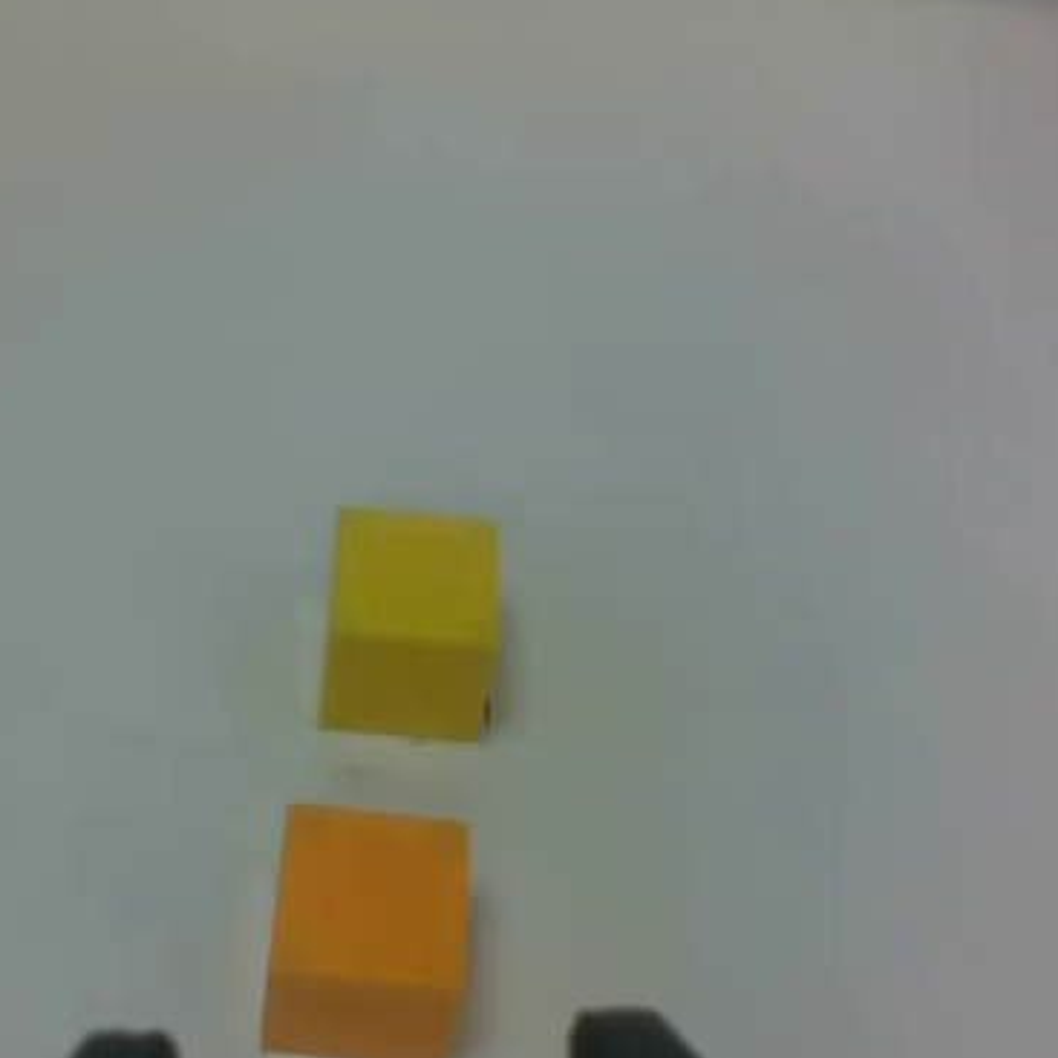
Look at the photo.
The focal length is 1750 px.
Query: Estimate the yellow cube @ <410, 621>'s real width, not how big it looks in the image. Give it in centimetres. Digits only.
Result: 3.9
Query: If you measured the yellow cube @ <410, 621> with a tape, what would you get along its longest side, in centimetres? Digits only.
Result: 5.5
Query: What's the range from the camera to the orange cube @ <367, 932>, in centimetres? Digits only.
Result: 35.2
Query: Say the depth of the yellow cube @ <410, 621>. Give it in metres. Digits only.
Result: 0.402
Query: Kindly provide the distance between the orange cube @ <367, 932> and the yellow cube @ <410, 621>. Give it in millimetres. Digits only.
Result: 82
